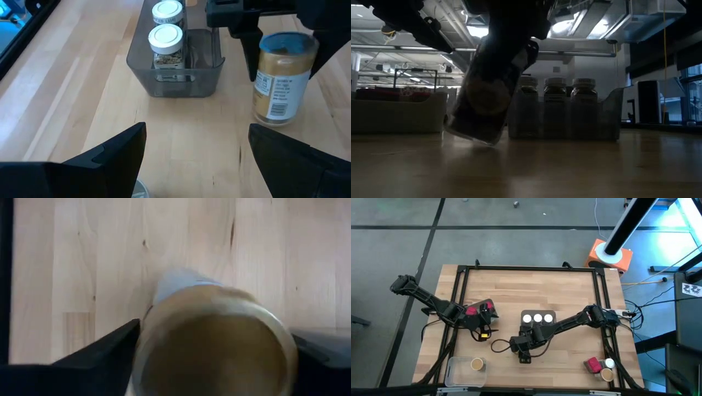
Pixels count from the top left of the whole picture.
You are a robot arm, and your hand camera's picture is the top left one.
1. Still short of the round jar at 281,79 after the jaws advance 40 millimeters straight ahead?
yes
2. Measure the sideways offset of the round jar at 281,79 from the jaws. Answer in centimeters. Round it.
right by 10
